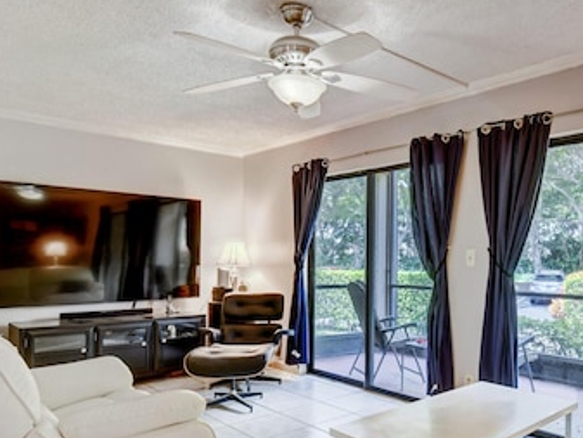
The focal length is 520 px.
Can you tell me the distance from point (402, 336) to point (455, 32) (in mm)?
2688

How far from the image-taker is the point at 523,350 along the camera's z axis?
11.2ft

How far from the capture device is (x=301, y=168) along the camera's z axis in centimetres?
537

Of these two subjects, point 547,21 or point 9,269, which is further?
point 9,269

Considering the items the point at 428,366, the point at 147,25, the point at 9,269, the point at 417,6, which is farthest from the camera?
the point at 9,269

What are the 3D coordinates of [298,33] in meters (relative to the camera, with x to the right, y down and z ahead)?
(0.06, -1.02, 3.01)

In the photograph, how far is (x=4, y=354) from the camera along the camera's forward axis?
6.98 ft

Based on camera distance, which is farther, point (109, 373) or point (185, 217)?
point (185, 217)

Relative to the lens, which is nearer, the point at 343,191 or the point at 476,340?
the point at 476,340

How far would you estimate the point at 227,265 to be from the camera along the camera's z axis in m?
5.99

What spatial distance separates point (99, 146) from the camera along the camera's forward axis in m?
5.52

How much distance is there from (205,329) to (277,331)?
677 millimetres

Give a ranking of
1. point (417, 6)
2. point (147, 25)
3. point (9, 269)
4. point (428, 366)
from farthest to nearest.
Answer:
point (9, 269)
point (428, 366)
point (147, 25)
point (417, 6)

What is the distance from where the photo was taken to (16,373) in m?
2.10

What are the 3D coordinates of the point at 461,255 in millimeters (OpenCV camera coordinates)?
(1275, 271, 3702)

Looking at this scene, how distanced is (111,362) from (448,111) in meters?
2.90

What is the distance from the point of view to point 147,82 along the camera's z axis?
408 cm

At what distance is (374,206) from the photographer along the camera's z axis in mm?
4748

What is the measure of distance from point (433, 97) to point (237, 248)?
292 centimetres

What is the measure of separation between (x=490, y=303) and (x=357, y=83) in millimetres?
1719

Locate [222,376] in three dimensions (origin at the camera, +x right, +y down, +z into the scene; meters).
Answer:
(-0.52, 1.25, 4.14)

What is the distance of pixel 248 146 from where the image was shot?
238 inches

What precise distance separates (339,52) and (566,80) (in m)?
1.66
